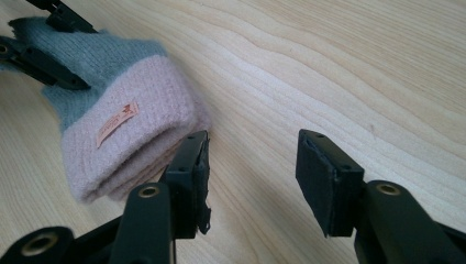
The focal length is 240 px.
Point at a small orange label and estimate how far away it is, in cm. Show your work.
Pixel: (118, 123)
Edges: (97, 139), (136, 104)
Size in the image = sqrt((136 - 97)^2 + (139 - 104)^2) = 52 px
Physical size: about 2.9 cm
Distance = focal length * physical size / size in the image = 240 * 2.9 / 52 = 13.4 cm
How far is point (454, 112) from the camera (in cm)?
13.7
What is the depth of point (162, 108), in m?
0.126
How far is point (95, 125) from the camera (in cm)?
13.6
